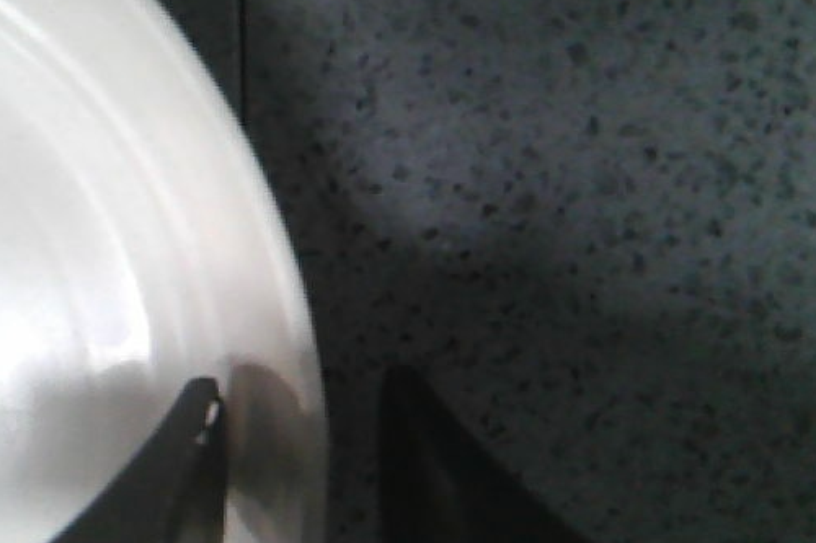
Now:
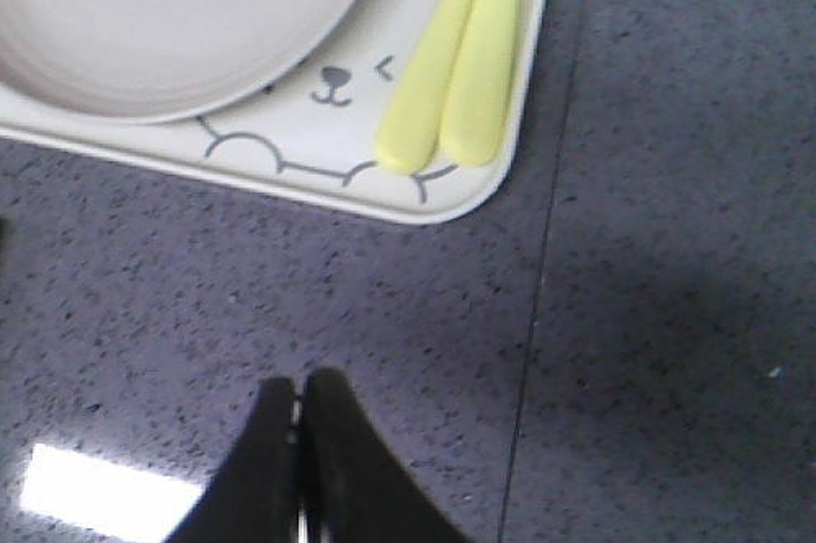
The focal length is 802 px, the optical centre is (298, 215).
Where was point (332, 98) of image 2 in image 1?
out of view
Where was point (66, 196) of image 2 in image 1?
out of view
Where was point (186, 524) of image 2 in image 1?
on the gripper
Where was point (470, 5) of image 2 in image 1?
out of view
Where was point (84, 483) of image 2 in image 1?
out of view
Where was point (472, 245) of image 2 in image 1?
out of view
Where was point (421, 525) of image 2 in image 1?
on the gripper
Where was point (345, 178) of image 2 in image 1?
out of view
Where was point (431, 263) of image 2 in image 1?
out of view
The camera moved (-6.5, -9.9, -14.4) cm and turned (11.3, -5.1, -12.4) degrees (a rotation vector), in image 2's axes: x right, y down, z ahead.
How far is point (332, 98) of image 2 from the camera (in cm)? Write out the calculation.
Same point in image 1: out of view, so can't triangulate
Depth by eye ≈ 31.3 cm
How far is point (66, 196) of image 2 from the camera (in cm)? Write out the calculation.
Same point in image 1: out of view, so can't triangulate
Depth by eye ≈ 32.6 cm
